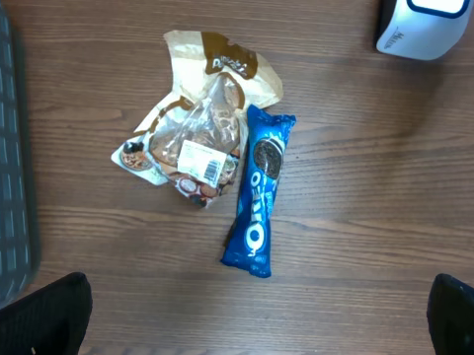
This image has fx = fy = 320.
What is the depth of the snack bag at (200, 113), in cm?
36.2
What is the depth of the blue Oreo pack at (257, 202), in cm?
36.9
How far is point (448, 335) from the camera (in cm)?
8.0
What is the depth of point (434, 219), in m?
0.415
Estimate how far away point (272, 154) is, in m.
0.366
